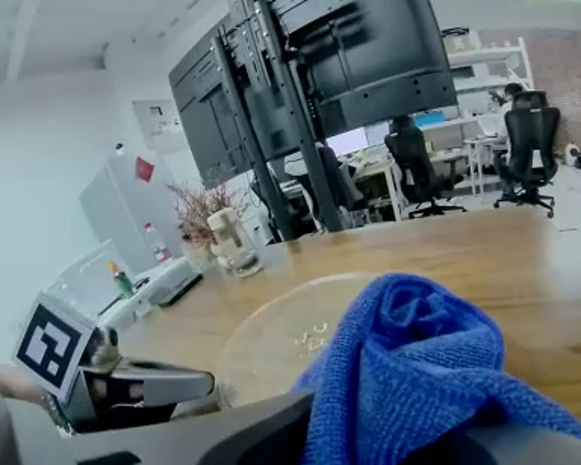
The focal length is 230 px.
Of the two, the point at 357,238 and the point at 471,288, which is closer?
the point at 471,288

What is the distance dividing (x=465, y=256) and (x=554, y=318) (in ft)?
0.525

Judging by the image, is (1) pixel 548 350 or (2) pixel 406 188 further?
(2) pixel 406 188

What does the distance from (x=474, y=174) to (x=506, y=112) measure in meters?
1.100

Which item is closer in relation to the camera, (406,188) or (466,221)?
(466,221)

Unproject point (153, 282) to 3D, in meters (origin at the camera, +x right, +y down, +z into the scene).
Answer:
(-0.616, 0.196, 0.987)

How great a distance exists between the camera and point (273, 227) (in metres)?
3.066

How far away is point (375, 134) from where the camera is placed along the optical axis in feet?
8.295

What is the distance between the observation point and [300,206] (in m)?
2.953

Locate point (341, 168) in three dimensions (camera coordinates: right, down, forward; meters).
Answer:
(0.414, -0.555, 1.945)

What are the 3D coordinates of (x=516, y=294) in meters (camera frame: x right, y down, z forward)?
(0.236, 0.057, 0.158)

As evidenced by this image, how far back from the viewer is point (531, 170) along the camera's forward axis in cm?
131.7

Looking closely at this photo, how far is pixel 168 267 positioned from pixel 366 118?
1.032m

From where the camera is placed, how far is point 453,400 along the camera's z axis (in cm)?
4.8

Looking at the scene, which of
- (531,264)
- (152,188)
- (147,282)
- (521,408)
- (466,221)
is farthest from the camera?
(152,188)

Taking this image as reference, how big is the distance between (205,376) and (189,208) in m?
0.493

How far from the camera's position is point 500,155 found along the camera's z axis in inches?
67.47

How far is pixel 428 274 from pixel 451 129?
3.249 metres

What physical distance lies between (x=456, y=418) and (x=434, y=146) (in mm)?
3435

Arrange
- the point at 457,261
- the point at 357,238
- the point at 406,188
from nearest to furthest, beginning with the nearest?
the point at 457,261 → the point at 357,238 → the point at 406,188

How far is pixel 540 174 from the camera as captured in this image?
1266mm

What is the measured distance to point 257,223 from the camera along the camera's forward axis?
3165 millimetres

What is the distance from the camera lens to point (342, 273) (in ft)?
1.228
